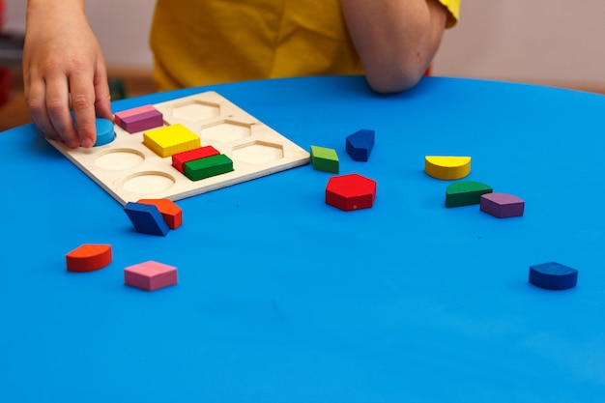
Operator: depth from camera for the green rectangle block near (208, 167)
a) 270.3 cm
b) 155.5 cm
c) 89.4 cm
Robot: c) 89.4 cm
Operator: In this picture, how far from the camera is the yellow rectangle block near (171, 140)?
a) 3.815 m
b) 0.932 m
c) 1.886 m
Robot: b) 0.932 m
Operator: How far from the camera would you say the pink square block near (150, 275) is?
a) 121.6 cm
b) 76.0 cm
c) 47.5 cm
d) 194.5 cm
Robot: b) 76.0 cm
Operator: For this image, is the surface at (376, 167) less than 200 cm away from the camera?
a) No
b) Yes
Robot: b) Yes
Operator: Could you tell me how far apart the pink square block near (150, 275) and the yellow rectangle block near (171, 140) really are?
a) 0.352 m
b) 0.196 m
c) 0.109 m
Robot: b) 0.196 m
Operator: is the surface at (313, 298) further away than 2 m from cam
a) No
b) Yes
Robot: a) No
